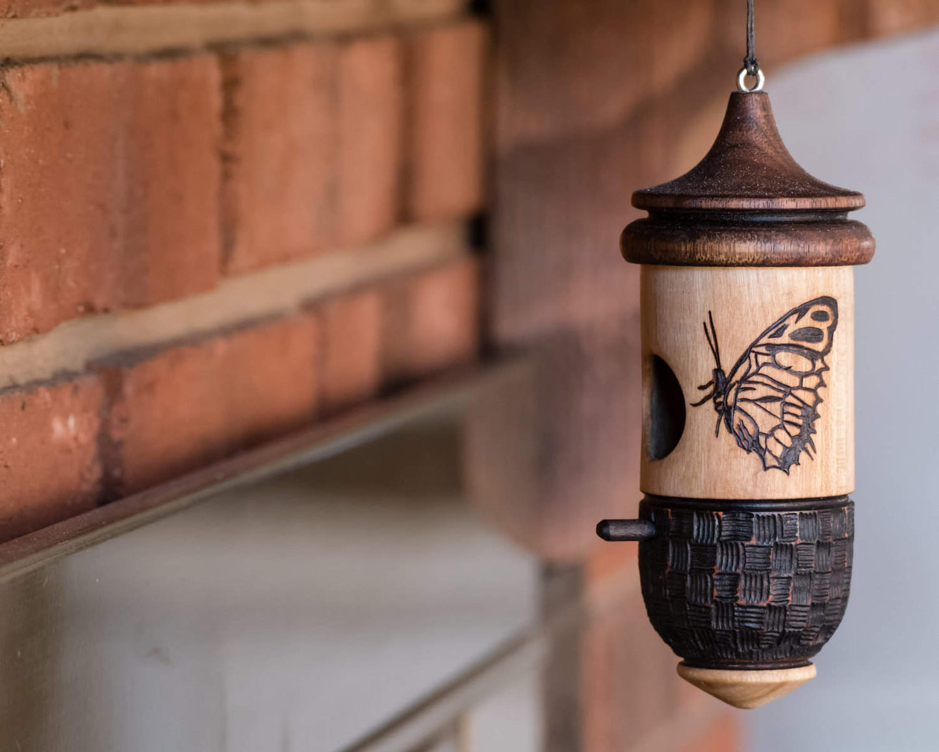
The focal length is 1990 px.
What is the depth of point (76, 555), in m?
0.553
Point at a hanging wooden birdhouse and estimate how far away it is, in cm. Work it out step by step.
Pixel: (748, 410)
Edges: (744, 705), (748, 95)
Size in pixels = √((748 - 744)² + (705 - 95)²) = 610 px
Actual size ≈ 18.1 cm
Distance = focal length · actual size / size in pixels = 1990 · 18.1 / 610 = 59.0 cm
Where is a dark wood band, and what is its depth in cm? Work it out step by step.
Pixel: (746, 242)
Edges: (620, 240), (873, 242)
Size in pixels = √((873 - 620)² + (242 - 240)²) = 253 px
Actual size ≈ 7.3 cm
Distance = focal length · actual size / size in pixels = 1990 · 7.3 / 253 = 57.4 cm
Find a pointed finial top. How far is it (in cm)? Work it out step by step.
Pixel: (747, 170)
Edges: (633, 194), (858, 193)
Size in pixels = √((858 - 633)² + (194 - 193)²) = 225 px
Actual size ≈ 6.6 cm
Distance = focal length · actual size / size in pixels = 1990 · 6.6 / 225 = 58.4 cm
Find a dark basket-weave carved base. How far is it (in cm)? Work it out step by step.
Pixel: (746, 578)
Edges: (641, 582), (850, 573)
Size in pixels = √((850 - 641)² + (582 - 573)²) = 209 px
Actual size ≈ 6.2 cm
Distance = focal length · actual size / size in pixels = 1990 · 6.2 / 209 = 59.0 cm
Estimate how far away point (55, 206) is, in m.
0.589
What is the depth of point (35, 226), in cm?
57.8
